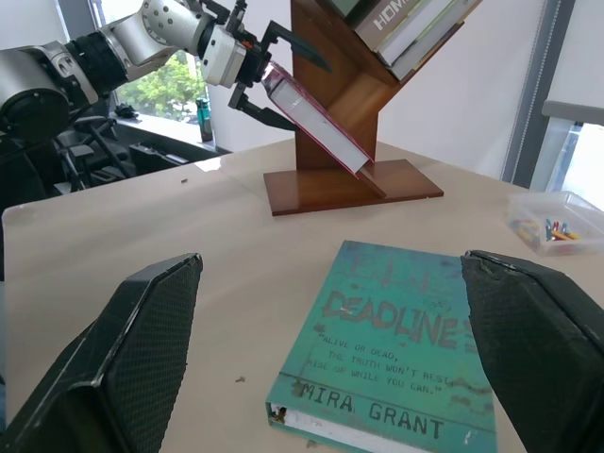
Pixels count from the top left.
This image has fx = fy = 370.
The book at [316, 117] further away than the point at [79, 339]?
yes
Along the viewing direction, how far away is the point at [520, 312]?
Around 74 millimeters.
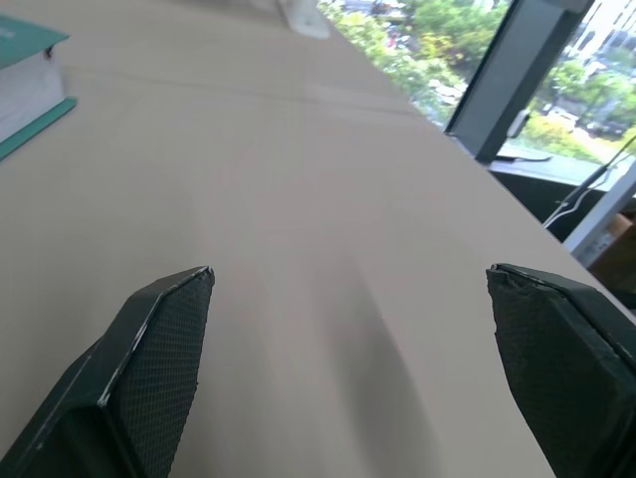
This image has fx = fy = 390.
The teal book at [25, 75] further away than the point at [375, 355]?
yes
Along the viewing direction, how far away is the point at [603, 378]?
Around 60 millimeters.
